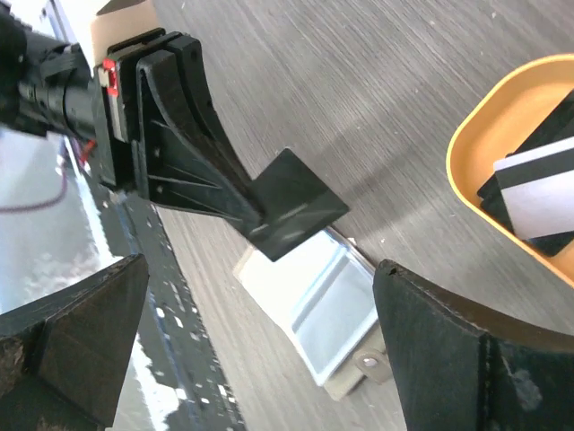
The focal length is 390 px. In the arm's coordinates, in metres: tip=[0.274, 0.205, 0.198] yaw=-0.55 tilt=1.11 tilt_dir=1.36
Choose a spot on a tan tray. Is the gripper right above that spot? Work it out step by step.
Tan tray: at (526, 96)
Spot straight below the gripper: (396, 268)
Gap right in the picture: about 0.094 m
Gap up in the picture: about 0.110 m
Picture right, in the arm's axes = (cos(yaw), sin(yaw)) = (cos(-0.55), sin(-0.55)) = (0.853, -0.523)
Picture up, in the arm's axes = (-sin(yaw), cos(yaw)) = (0.523, 0.853)
Move = gap right * picture right + gap up * picture up = 0.094 * (0.853, -0.523) + 0.110 * (0.523, 0.853) = (0.138, 0.045) m
Goal = tip + move = (0.274, 0.205) + (0.138, 0.045) = (0.412, 0.250) m
Length of the move = sqrt(0.138^2 + 0.045^2) = 0.145 m
Lined up (within 0.02 m)? 0.145 >= 0.02, so no
